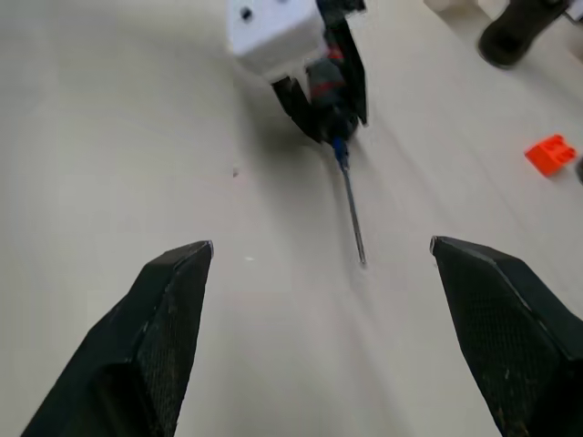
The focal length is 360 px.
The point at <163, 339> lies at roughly 2.6 inches from the camera.
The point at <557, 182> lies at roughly 14.0 inches from the camera.
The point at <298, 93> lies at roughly 9.9 inches from the camera.
